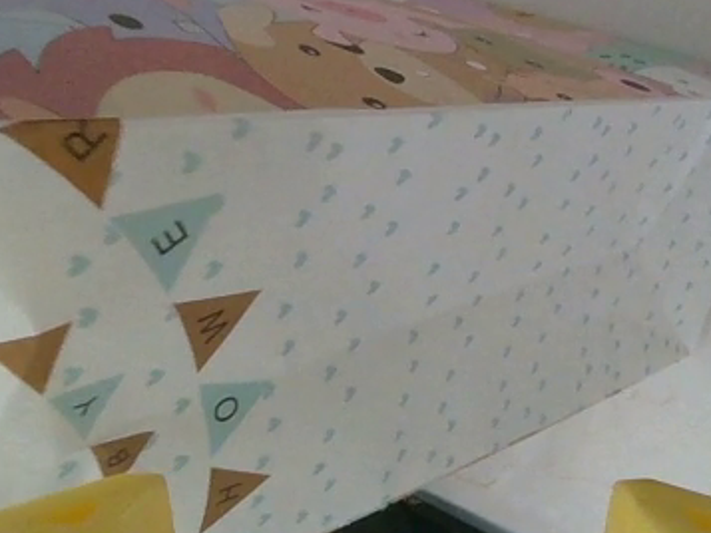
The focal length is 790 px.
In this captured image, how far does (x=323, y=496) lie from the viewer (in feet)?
0.582

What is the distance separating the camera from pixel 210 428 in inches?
5.70

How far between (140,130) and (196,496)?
0.073 metres

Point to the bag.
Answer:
(343, 273)

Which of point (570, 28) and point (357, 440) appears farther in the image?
point (570, 28)

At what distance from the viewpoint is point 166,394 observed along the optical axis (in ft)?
0.442

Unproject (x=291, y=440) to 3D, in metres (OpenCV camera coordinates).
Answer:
(-0.013, 0.035, 0.162)

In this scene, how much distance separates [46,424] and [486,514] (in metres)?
0.364

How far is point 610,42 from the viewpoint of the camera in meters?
0.284

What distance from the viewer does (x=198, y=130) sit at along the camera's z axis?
0.116 m

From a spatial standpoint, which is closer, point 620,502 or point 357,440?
point 620,502

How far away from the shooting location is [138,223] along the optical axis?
116 mm

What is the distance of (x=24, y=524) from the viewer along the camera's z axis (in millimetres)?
78

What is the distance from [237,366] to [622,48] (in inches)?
8.02

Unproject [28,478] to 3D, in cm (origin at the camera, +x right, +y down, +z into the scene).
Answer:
(-5.0, 3.3, 12.3)

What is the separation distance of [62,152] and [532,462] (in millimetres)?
350

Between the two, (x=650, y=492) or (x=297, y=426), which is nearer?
(x=650, y=492)

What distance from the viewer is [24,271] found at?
0.108 metres
